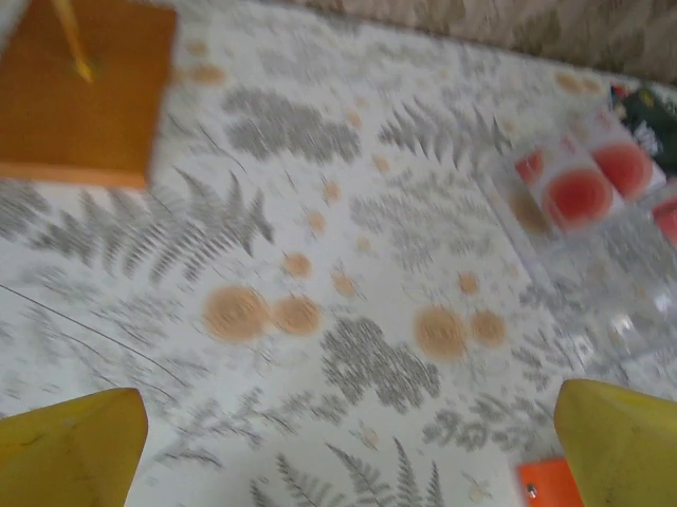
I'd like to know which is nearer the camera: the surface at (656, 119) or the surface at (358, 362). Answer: surface at (358, 362)
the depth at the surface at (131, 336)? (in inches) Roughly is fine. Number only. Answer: 10
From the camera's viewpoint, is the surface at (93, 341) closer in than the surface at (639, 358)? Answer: Yes
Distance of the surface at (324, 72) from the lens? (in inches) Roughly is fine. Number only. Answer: 17
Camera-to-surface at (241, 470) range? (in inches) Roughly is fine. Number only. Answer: 9
